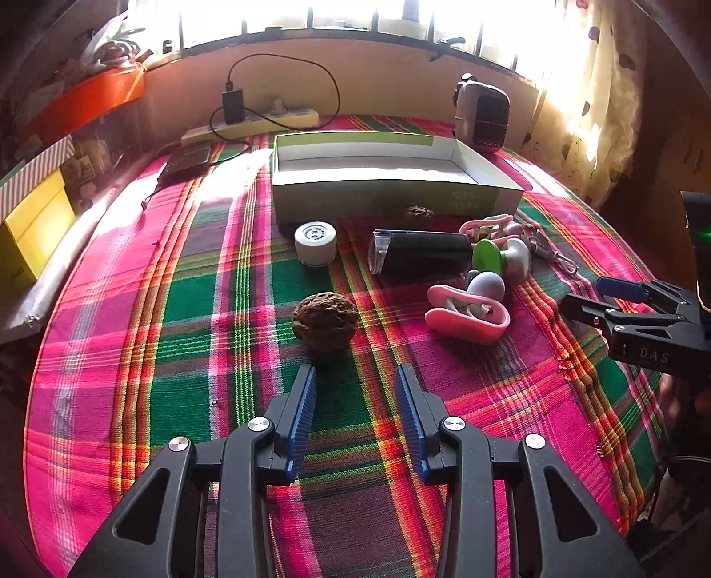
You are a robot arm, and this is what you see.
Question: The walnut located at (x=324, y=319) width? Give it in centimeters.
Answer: 3.0

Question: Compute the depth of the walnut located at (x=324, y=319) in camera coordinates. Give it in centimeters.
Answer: 12.2

